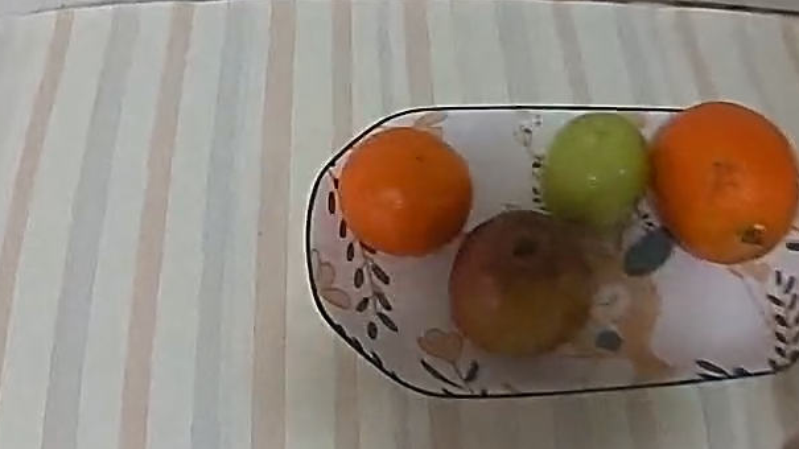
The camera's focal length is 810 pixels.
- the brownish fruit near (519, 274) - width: 6.3 centimetres.
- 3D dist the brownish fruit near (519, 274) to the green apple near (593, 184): 6.8 centimetres.
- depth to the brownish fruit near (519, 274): 33.5 centimetres.
